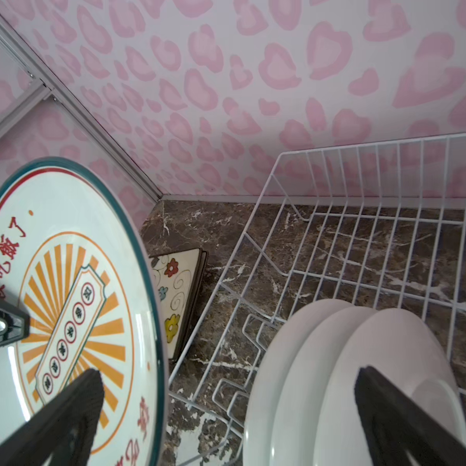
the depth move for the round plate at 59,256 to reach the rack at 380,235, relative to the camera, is farther
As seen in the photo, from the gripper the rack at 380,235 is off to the right.
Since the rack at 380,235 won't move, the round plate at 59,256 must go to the right in the image to meet it.
